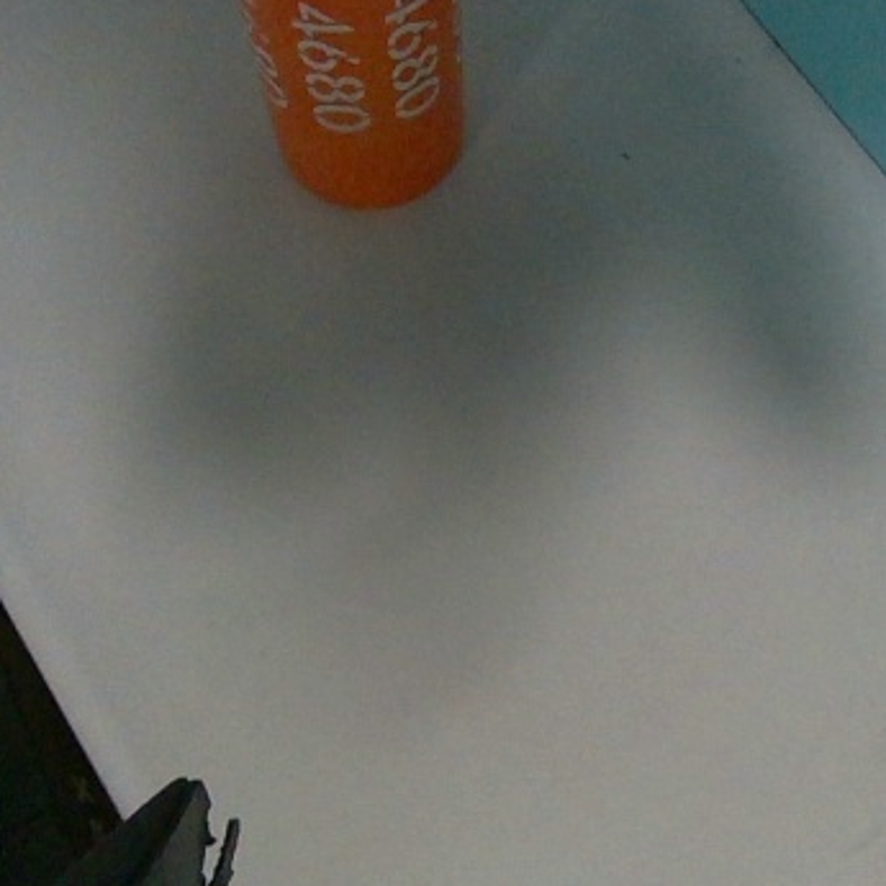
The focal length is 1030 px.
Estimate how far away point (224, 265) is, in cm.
24.4
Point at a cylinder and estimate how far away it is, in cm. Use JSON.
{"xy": [347, 47], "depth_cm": 19.2}
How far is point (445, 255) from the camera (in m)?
0.250
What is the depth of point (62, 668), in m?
0.219
